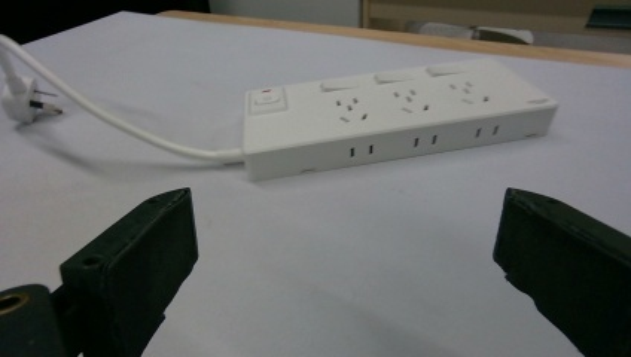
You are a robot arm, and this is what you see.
the power strip @ 395,113 z distance from camera ... 0.220 m
true length of the power strip @ 395,113 ... 0.210 m
the plug @ 20,104 depth (from camera) ... 0.284 m
